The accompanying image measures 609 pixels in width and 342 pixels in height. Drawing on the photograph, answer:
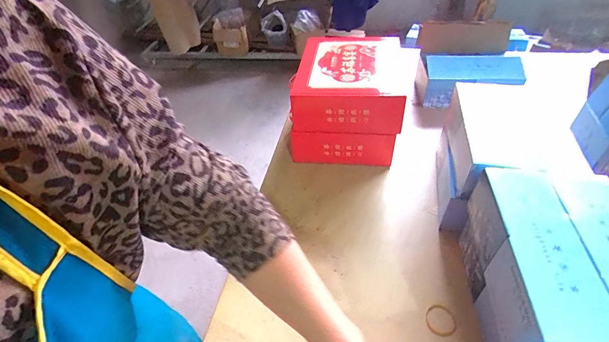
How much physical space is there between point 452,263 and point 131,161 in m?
0.660

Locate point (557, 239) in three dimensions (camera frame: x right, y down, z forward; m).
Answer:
(0.363, 0.099, 0.471)

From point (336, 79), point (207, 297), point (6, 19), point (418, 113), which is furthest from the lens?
point (207, 297)

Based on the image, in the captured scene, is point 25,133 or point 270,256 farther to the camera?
point 270,256

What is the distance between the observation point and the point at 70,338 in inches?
8.38

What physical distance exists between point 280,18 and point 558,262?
257.6 centimetres

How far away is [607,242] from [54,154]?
65.7 centimetres

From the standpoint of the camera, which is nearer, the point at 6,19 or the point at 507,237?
the point at 6,19

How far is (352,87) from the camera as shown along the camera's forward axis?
804mm

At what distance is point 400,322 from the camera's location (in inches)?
24.30

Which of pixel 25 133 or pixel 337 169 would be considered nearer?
pixel 25 133

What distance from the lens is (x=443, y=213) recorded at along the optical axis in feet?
2.424

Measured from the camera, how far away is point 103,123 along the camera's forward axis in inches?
8.33

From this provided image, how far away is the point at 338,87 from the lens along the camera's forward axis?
810 mm

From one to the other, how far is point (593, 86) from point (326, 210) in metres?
0.833

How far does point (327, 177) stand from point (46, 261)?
0.744 meters

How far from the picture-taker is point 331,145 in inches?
34.68

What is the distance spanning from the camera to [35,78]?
0.178 meters

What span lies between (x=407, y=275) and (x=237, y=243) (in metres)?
0.471

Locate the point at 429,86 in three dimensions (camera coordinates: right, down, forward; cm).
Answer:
(40.8, -27.8, 107.5)

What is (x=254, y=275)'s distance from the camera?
1.142 feet

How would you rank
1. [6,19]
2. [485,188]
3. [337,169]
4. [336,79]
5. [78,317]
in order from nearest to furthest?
[6,19] < [78,317] < [485,188] < [336,79] < [337,169]

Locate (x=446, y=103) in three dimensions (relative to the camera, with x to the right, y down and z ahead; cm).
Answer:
(46.0, -22.1, 106.6)
